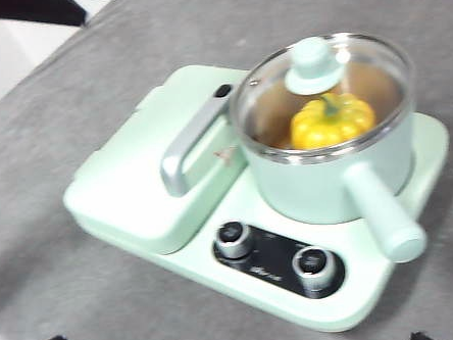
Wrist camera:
**Question:** distance from camera to the lid located at (323,105)? Roughly is fine. Answer in a sentence.
**Answer:** Its depth is about 44 centimeters.

**Question:** How long is it, the lid located at (323,105)? Roughly is fine. Tell me briefly.
**Answer:** 15 centimeters.

**Question:** Does the lid located at (323,105) surpass 20 centimeters in width? Return a boolean.
**Answer:** False

